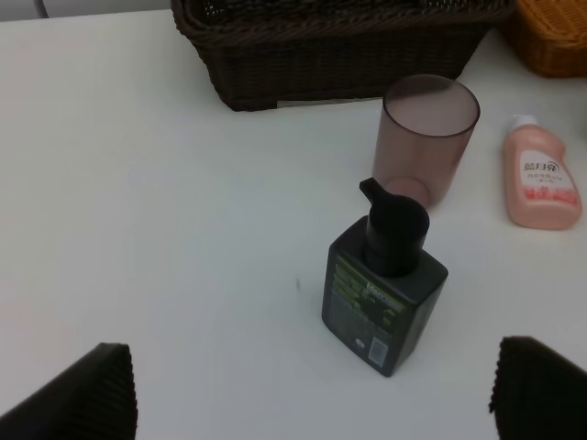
In camera coordinates, the spot at (55, 285) has a depth of 440 millimetres.
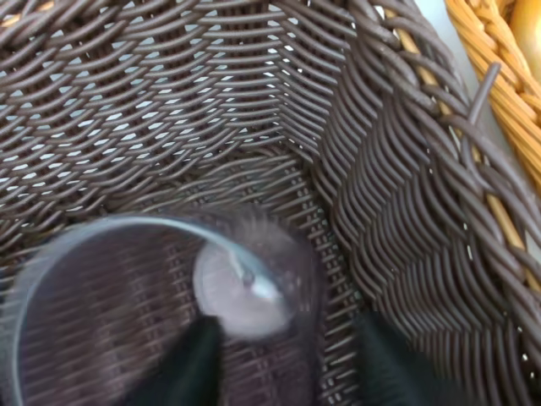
In camera coordinates, the spot at (534, 64) has a depth of 214 millimetres.
